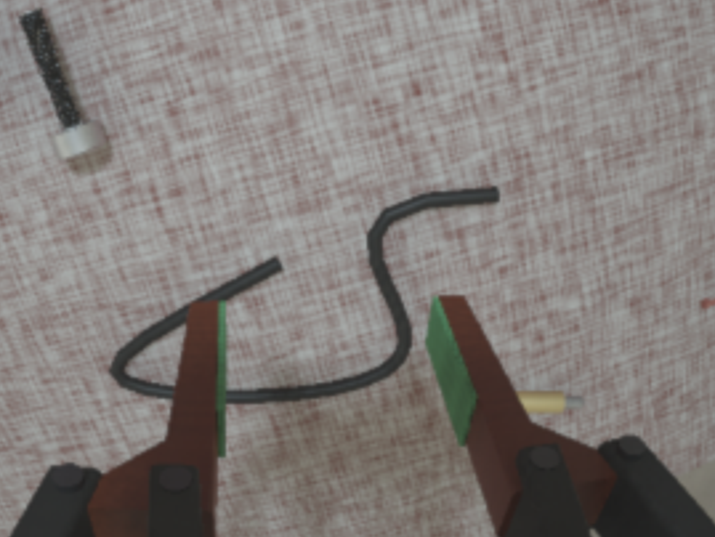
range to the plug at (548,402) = 0.292 m
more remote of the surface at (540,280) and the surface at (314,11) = the surface at (540,280)
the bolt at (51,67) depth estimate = 0.218 m
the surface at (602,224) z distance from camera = 0.277 m
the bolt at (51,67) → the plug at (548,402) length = 0.236 m
